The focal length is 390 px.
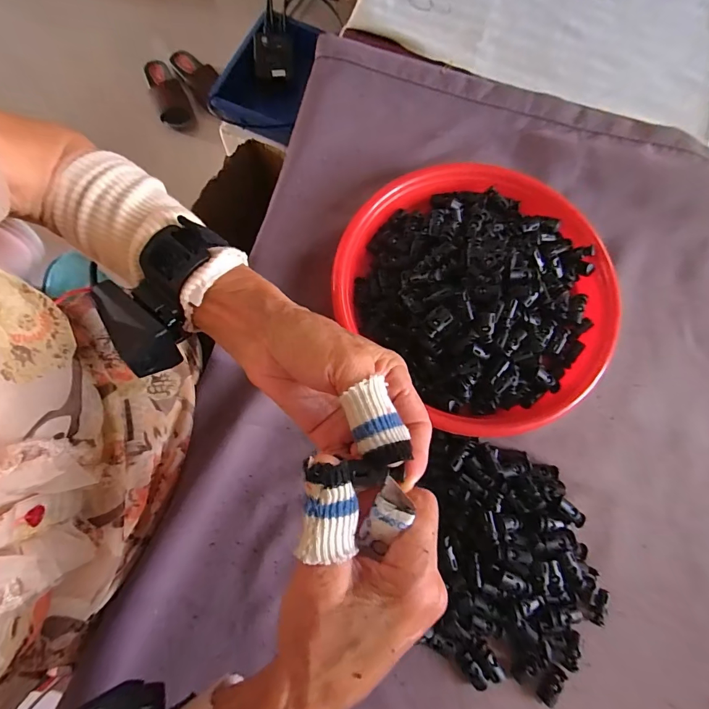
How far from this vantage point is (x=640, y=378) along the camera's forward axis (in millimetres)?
366

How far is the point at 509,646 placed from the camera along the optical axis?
0.998 ft

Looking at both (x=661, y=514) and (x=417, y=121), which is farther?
(x=417, y=121)

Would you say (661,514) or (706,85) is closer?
(661,514)

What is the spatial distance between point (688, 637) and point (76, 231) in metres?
0.554

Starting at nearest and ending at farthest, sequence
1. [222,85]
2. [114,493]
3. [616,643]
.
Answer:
[114,493], [616,643], [222,85]

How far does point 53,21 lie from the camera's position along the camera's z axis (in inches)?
48.41

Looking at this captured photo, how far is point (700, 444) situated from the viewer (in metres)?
0.353

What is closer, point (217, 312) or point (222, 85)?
point (217, 312)

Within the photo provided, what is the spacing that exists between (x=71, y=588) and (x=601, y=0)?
79.5cm

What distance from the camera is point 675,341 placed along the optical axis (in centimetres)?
37.7

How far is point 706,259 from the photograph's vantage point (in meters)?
0.391

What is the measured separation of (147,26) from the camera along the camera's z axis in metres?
1.280

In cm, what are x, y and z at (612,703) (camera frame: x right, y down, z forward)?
(20.2, 27.4, 30.4)

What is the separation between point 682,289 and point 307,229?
38.1cm

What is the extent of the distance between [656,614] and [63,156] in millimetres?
553

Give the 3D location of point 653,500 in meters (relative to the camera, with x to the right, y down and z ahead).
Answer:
(0.262, 0.128, 0.341)

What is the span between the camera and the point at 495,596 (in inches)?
11.92

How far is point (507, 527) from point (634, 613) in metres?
0.130

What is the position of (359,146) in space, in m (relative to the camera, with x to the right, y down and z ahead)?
(0.005, -0.222, 0.416)

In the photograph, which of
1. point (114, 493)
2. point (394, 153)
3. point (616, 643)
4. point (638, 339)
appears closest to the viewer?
point (114, 493)

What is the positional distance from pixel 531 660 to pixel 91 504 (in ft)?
1.144

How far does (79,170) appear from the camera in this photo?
0.253 m
